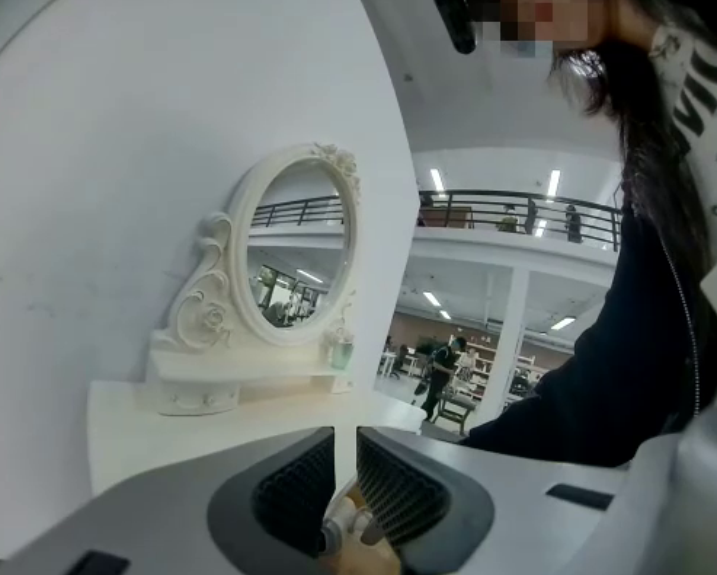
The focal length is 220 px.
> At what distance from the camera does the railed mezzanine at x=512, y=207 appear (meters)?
3.12
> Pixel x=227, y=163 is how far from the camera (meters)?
0.47
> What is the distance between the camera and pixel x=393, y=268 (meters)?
1.30
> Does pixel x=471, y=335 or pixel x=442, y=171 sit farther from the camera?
pixel x=471, y=335
